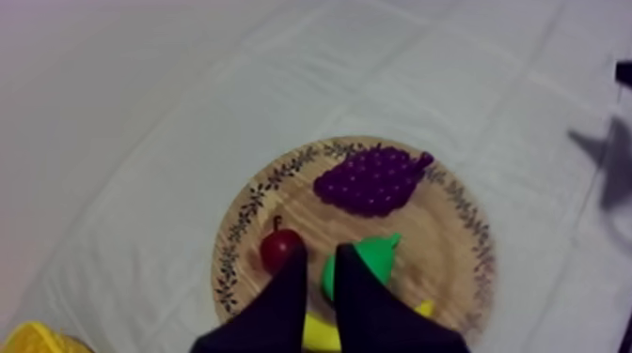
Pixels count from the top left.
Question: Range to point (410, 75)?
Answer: approximately 0.539 meters

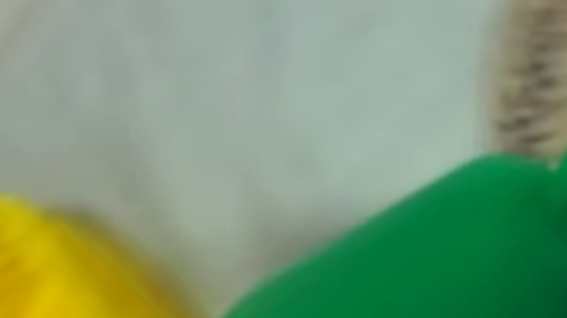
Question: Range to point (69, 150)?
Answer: approximately 0.492 meters

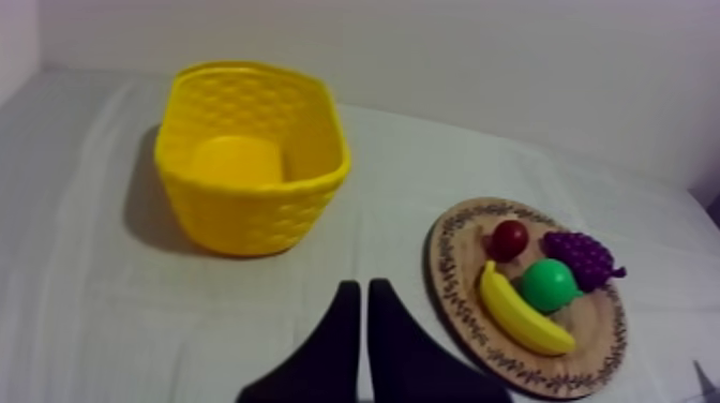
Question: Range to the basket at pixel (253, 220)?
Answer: approximately 0.375 meters

